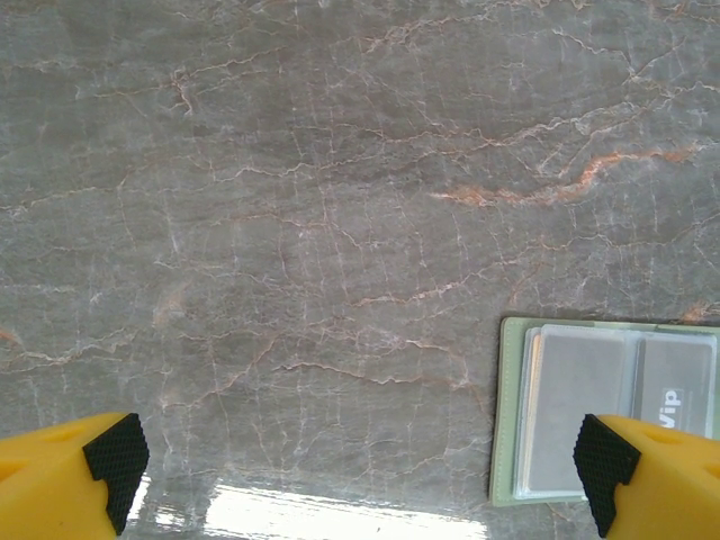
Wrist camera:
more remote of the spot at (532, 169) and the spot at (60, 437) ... the spot at (532, 169)
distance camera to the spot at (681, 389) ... 10.3 inches
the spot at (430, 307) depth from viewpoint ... 9.3 inches
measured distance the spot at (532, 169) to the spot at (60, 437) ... 9.6 inches
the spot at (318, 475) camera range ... 8.9 inches
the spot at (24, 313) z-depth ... 7.8 inches
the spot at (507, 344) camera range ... 9.5 inches
